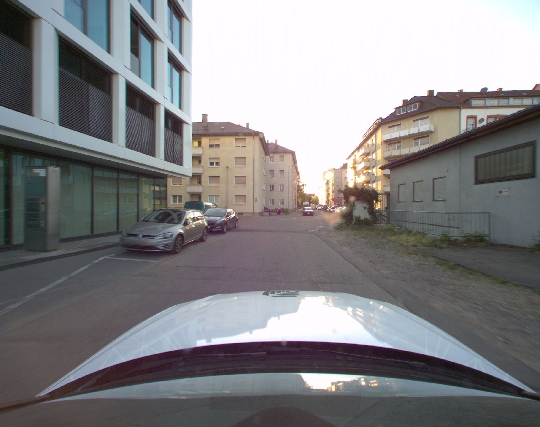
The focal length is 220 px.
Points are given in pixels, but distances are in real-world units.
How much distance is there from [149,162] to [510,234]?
14.4 m

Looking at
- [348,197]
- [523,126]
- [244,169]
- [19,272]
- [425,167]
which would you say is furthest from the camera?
[244,169]

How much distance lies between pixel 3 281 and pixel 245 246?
6127mm

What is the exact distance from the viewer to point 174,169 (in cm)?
1316

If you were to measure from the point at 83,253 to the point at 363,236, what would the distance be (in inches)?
418

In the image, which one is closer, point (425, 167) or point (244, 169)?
point (425, 167)

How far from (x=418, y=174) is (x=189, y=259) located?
448 inches

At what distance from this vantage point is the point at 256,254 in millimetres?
7510

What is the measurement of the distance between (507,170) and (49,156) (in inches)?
607

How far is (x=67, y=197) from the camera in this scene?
132 ft

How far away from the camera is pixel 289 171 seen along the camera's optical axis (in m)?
48.3

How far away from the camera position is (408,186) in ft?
39.2

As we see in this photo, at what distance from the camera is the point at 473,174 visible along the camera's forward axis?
7818 millimetres

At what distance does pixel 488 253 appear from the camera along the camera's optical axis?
577cm

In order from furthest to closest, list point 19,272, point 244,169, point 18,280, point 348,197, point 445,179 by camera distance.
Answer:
point 244,169
point 348,197
point 445,179
point 19,272
point 18,280

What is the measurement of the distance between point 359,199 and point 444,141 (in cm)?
581

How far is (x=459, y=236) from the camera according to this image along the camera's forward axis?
23.7 ft

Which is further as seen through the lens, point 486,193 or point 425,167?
point 425,167

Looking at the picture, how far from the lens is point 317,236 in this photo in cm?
1224

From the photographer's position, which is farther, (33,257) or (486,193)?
(486,193)

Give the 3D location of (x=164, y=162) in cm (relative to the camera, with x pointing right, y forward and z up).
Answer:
(-574, 1224, 273)

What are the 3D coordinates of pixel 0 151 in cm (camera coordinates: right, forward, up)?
(-880, 751, 201)

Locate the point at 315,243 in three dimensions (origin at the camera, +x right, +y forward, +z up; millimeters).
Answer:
(2002, 9637, -1303)
